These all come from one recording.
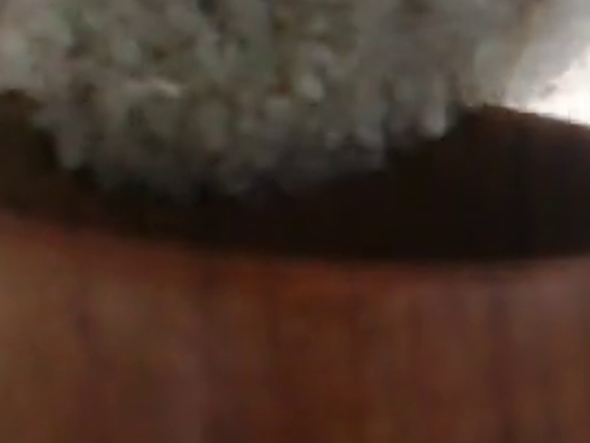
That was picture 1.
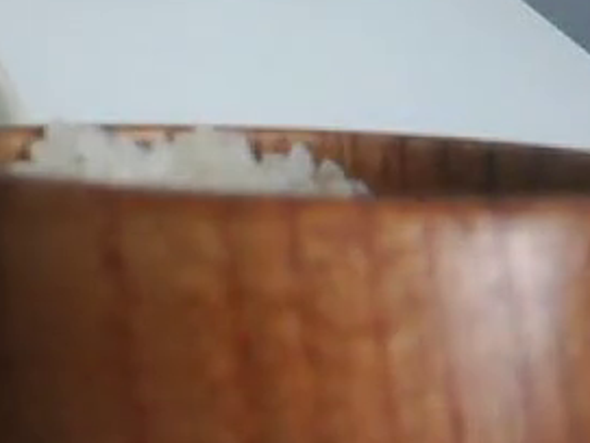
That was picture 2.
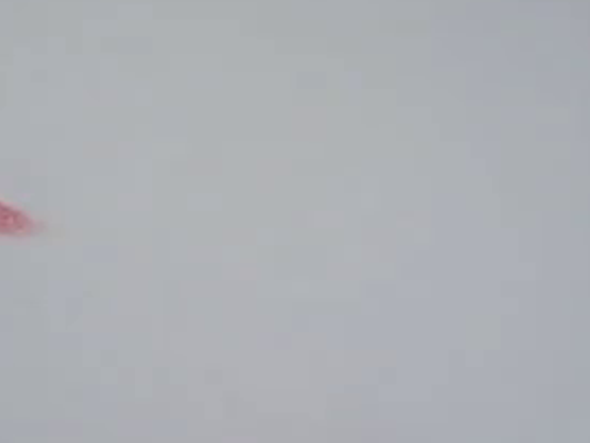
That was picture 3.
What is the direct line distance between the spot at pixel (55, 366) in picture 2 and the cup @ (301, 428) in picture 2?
1.6cm
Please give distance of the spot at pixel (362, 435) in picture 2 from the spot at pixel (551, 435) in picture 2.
1.3cm
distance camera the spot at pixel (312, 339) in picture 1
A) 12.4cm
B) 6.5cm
B)
